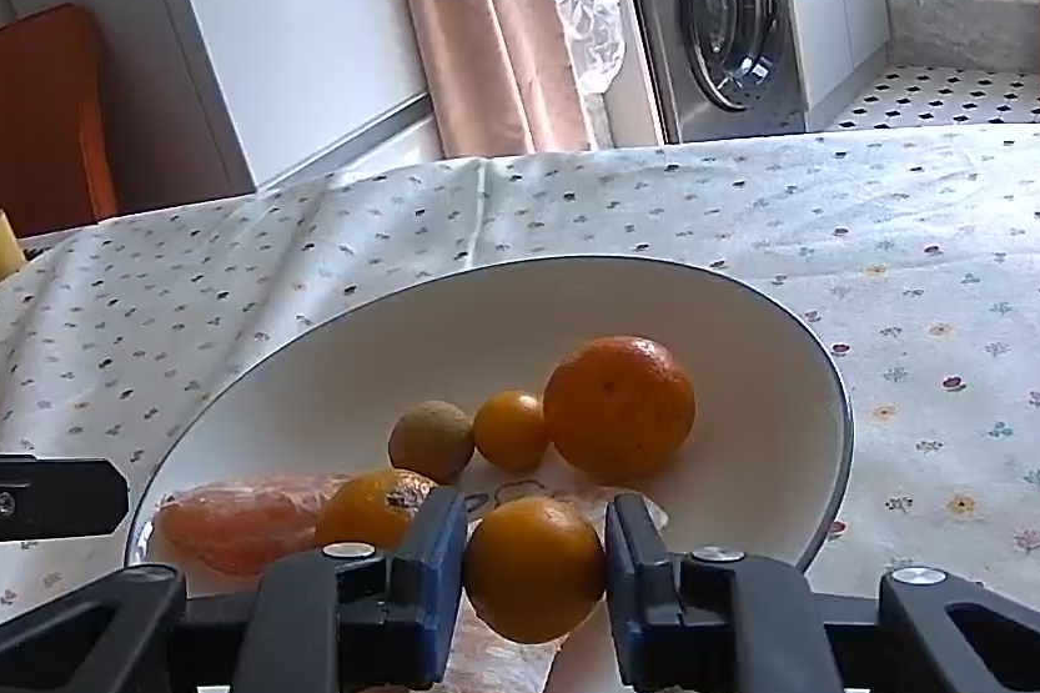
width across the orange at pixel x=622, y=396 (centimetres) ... 4.3
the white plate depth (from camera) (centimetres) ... 23.7
